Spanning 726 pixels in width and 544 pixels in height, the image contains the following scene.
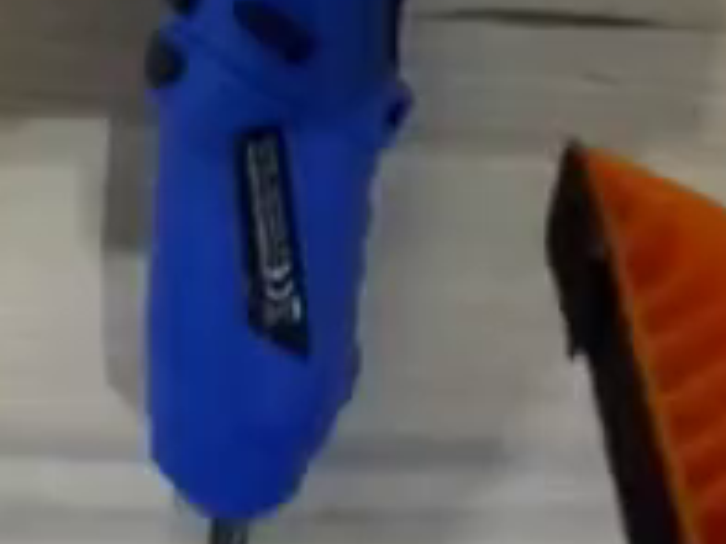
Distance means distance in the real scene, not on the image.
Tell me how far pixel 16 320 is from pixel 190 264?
60mm

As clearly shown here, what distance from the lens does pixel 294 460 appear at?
29.9cm

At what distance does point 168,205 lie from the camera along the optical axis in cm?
28.1

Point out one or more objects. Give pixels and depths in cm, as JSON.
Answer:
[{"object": "screwdriver", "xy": [275, 98], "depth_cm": 26.9}]

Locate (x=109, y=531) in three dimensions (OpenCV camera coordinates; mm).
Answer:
(-65, 65, 347)

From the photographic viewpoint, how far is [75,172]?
1.007 ft

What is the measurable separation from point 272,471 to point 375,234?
65 millimetres

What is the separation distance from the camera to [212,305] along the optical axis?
285mm

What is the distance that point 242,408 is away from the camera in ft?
0.96

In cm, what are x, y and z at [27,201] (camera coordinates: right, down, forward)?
(-7.7, -1.6, 30.7)

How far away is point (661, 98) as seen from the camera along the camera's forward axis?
33.3 centimetres

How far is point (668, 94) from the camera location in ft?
1.09

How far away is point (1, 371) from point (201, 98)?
0.317 ft

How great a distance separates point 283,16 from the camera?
265 mm
